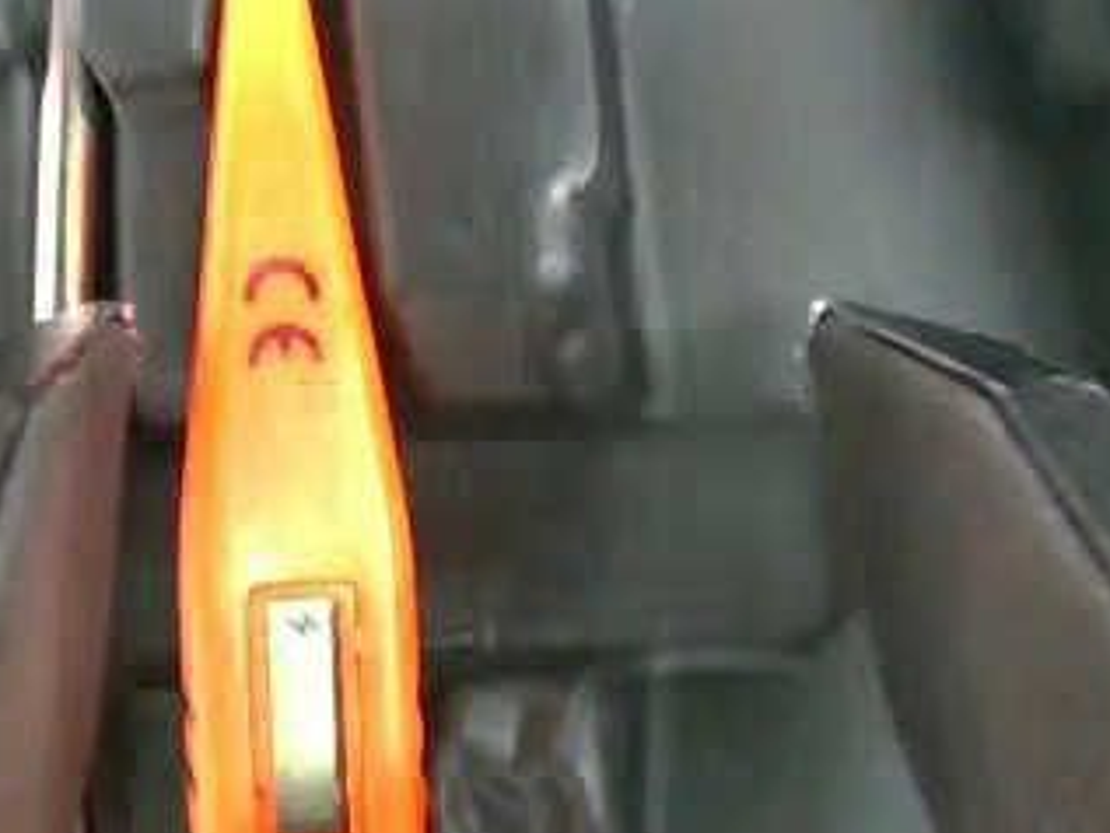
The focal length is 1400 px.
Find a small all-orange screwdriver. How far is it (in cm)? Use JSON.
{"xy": [281, 659], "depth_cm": 9.9}
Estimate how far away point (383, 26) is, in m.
0.12
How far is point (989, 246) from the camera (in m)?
0.11
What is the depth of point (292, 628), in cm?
10.0
